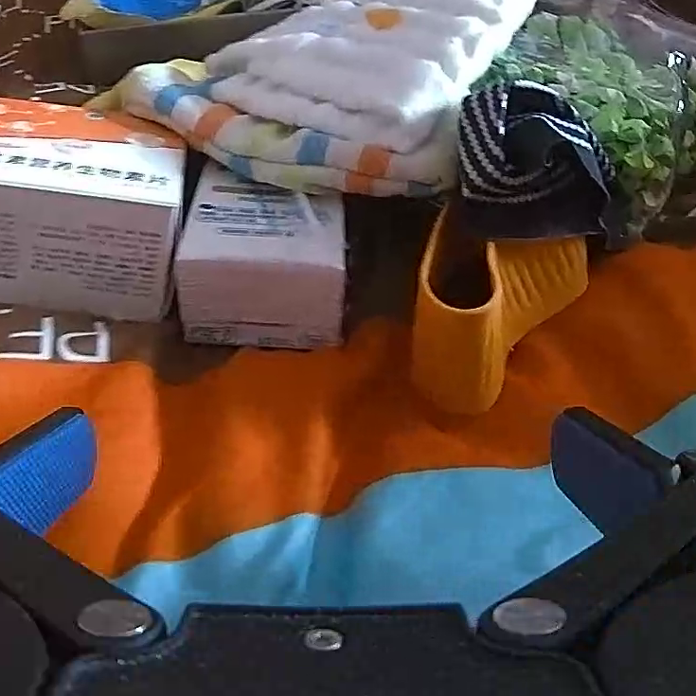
The smaller white box at 259,268 sits 219 mm from the camera.
Measured across, the smaller white box at 259,268 comes to 52 mm.
